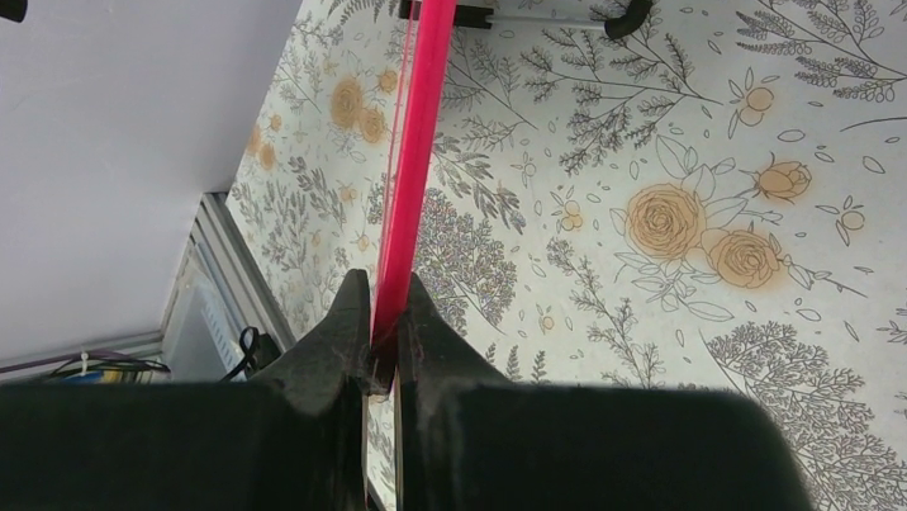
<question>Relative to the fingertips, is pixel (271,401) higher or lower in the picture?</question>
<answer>Lower.</answer>
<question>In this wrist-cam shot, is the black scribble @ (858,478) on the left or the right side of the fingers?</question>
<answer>Right.</answer>
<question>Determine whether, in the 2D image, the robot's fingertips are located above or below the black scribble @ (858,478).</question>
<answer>Above.</answer>
